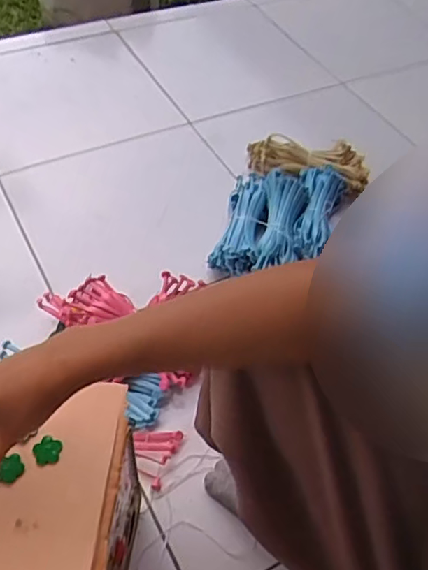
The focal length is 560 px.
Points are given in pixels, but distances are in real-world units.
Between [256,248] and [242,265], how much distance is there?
36 millimetres

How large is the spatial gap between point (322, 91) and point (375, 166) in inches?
10.35

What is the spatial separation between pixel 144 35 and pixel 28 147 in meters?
0.416

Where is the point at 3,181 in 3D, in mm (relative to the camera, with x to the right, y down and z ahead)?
(-382, -187, 1024)

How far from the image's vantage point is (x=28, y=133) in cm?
118.1

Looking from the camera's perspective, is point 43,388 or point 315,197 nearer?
point 43,388

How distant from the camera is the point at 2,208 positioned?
103.4 centimetres

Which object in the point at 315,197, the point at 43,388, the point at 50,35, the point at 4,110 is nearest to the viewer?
the point at 43,388

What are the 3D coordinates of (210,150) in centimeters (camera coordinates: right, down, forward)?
(-0.6, -26.5, 111.1)

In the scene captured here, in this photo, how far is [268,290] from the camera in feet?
1.194

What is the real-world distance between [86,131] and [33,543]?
0.959 m

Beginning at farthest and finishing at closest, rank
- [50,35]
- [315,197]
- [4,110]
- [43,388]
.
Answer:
[50,35] → [4,110] → [315,197] → [43,388]

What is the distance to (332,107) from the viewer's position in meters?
1.227

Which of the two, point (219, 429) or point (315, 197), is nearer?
point (219, 429)

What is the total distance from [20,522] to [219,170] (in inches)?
31.44

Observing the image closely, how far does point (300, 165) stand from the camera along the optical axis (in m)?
1.013

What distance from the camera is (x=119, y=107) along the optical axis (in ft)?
3.968

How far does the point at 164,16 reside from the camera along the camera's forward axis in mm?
1324

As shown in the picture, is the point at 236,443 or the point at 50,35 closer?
the point at 236,443

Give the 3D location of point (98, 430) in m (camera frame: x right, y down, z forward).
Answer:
(-0.097, 0.124, 0.472)

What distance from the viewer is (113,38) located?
49.54 inches

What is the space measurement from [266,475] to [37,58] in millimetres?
1094

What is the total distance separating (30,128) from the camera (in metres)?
1.177
